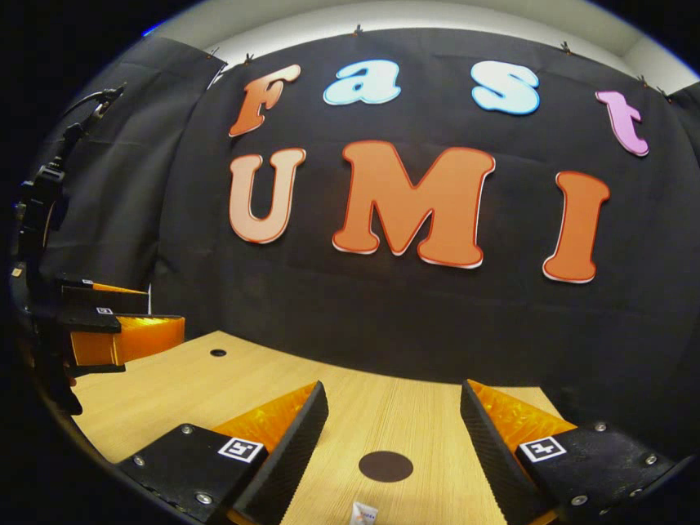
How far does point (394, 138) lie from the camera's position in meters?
0.553

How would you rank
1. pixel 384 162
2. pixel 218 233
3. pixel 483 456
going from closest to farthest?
1. pixel 483 456
2. pixel 384 162
3. pixel 218 233

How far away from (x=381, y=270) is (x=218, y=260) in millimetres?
552

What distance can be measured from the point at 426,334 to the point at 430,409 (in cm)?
20.8

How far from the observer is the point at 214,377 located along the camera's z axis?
0.535 metres

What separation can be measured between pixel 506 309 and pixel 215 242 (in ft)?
2.900

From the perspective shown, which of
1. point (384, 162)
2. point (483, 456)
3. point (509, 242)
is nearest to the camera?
point (483, 456)

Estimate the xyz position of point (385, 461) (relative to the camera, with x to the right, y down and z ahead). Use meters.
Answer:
(0.040, 0.368, 0.304)

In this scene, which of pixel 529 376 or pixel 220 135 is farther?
pixel 220 135

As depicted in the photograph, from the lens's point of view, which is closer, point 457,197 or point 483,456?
point 483,456

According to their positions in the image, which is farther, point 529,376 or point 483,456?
point 529,376

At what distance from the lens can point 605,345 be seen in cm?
39.4

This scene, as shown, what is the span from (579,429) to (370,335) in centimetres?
61.1

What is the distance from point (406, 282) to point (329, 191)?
31.4 centimetres

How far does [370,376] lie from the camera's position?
0.634 m

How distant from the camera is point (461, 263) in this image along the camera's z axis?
1.741 ft

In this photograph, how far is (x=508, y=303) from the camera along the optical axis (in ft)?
1.644

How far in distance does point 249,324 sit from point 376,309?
0.440 m

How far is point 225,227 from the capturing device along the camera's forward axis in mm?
770

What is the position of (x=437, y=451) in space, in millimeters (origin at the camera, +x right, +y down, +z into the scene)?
(136, 379, 324)

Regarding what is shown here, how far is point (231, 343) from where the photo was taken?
0.776m

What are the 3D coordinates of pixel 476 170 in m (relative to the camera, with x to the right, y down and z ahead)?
(0.267, -0.234, 0.488)

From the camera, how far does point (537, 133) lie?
0.419 m
